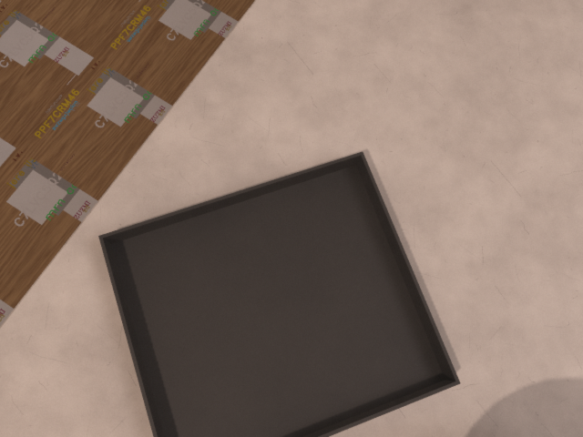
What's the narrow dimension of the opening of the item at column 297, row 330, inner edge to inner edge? About 7.7 in.
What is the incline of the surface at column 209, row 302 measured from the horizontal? About 0 degrees.
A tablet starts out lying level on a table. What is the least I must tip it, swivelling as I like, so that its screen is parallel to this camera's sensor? About 16 degrees.
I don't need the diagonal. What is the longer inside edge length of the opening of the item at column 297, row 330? About 8.7 in.
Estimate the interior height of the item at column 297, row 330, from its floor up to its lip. About 0.9 in.
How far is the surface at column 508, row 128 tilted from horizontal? About 0 degrees.
